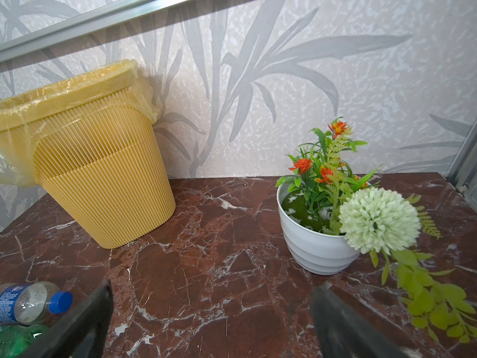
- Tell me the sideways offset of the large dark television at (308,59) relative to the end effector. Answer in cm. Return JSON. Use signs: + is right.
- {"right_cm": null}
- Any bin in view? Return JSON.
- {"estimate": true}
